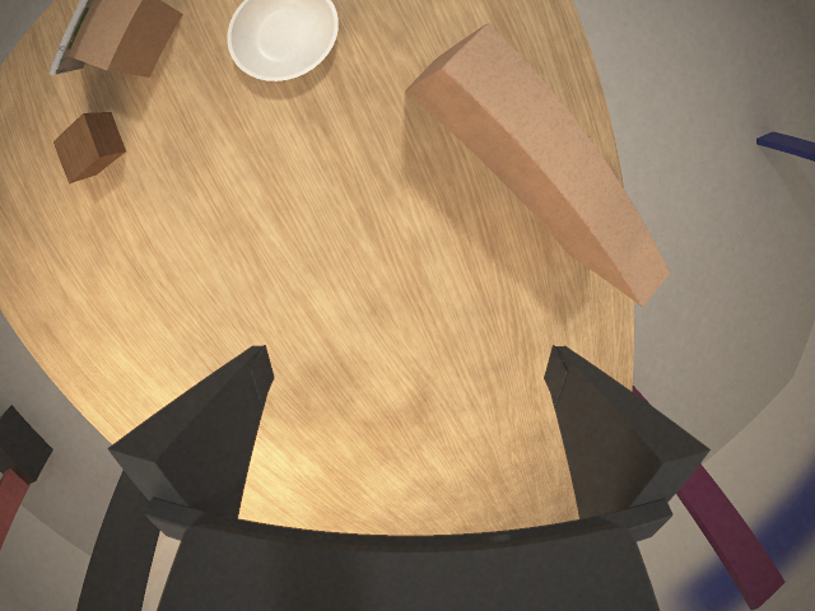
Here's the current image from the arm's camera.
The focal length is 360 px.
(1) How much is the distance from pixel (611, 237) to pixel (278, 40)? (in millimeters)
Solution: ~279 millimeters
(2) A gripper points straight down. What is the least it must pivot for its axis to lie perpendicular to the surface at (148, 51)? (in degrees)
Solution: ~90 degrees
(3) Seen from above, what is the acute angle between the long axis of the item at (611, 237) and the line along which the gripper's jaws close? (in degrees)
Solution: ~41 degrees
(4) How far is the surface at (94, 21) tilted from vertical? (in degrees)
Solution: ~90 degrees
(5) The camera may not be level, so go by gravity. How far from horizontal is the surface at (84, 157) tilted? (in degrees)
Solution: ~1 degree
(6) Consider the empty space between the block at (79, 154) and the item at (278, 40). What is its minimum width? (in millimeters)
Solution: ~124 millimeters
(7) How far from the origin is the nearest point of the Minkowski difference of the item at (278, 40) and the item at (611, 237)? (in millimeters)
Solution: ~65 millimeters
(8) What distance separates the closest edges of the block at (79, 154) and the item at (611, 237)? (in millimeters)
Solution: ~243 millimeters
